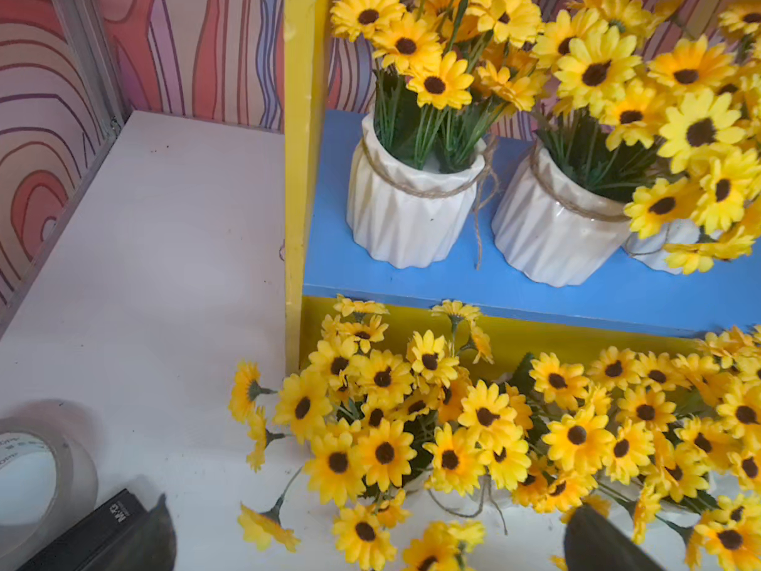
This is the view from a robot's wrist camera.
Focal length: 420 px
Q: Suppose the lens faces south horizontally: is the white pot at <555, 243> more to the west or east of the image centre?
1: west 2: east
A: 1
Q: The white pot at <555, 243> lands on which side, right or left, if the image is flipped top-to-bottom?
1: right 2: left
A: 1
